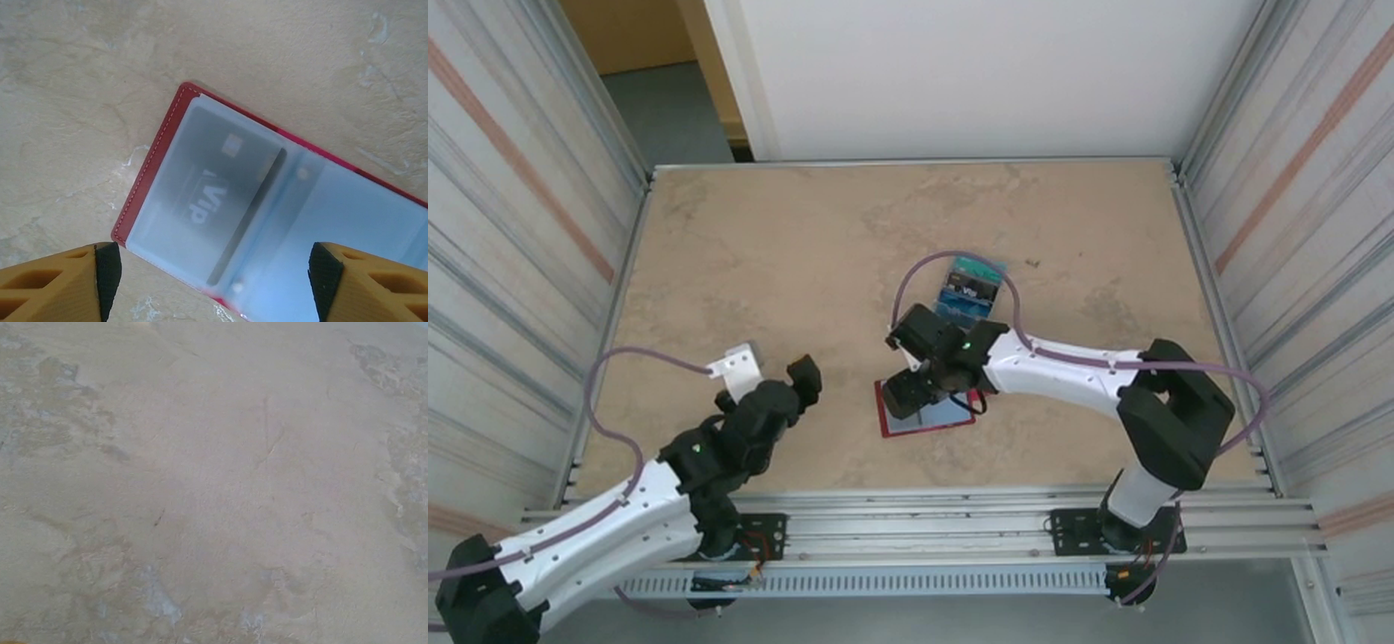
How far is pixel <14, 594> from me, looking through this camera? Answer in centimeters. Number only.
18.8

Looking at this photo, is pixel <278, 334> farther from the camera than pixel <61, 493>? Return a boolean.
True

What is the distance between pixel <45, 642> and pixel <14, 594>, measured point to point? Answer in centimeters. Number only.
2.8

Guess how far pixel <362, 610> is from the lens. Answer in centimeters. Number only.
24.5

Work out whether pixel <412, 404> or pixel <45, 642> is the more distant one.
pixel <412, 404>

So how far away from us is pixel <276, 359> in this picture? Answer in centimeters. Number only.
38.1

